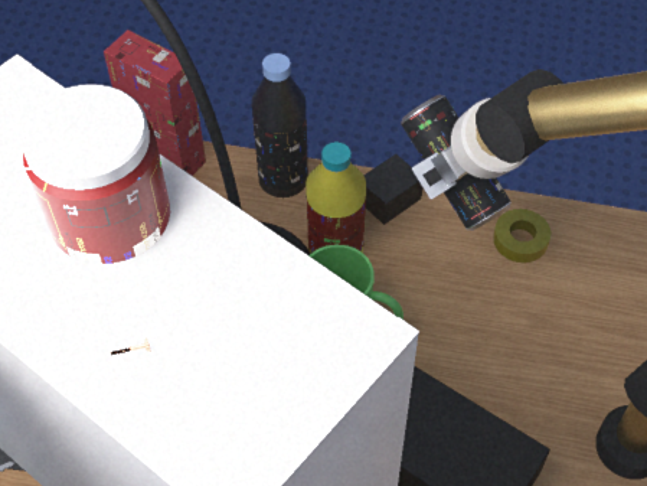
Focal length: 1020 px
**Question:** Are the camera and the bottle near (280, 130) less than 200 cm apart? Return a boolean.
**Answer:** true

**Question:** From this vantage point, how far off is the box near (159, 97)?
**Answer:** The camera depth at the box near (159, 97) is 115.7 cm.

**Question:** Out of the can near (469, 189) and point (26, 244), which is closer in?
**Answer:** Out of the can near (469, 189) and point (26, 244), closest to the camera is point (26, 244).

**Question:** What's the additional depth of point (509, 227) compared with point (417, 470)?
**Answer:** The camera's distance to point (509, 227) is greater than its distance to point (417, 470) by 21.9 cm.

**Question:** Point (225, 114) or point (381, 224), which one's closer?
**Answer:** Comparing point (381, 224) with point (225, 114), the nearer to the camera is point (381, 224).

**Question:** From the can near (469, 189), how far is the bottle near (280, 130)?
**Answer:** Straight-line distance, the can near (469, 189) to the bottle near (280, 130): 25.7 cm.

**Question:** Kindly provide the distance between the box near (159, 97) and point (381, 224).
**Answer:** The distance separating the box near (159, 97) and point (381, 224) is roughly 30.0 cm.

